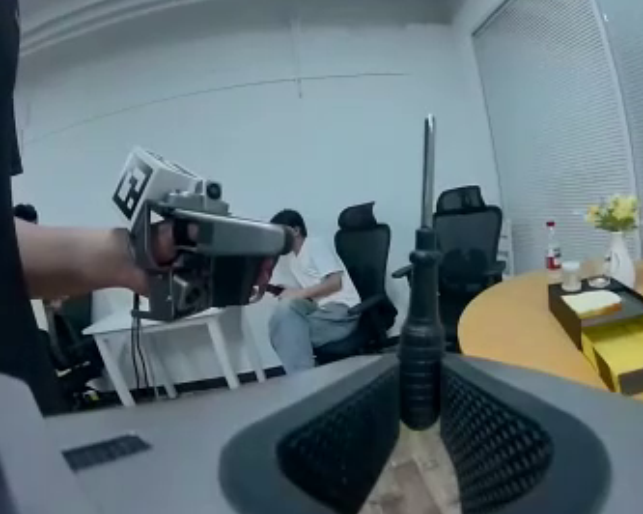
From pixel (x=194, y=169), how far is the container at (x=626, y=329) in feet? No need to be exact.
Roughly 8 ft
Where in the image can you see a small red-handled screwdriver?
Small red-handled screwdriver not visible
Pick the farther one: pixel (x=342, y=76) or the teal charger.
Not in view
which one closer to camera, pixel (x=516, y=22) or the screwdriver?
The screwdriver
